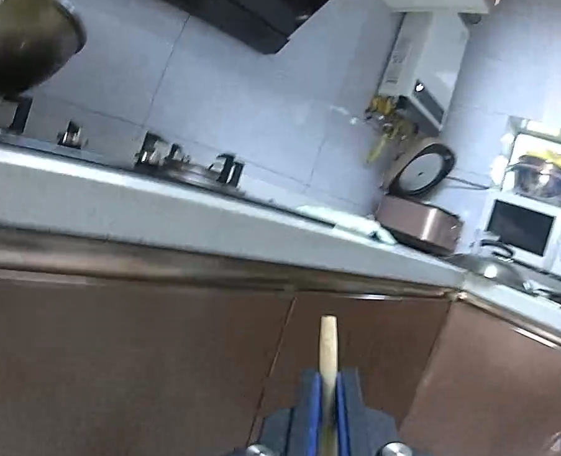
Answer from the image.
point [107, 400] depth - 11.8 in
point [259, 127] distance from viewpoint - 41.0 in
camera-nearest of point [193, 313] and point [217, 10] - point [193, 313]
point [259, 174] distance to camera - 42.8 in
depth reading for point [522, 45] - 53.0 in
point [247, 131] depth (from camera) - 40.1 in
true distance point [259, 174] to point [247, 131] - 5.3 in
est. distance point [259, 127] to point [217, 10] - 14.1 in
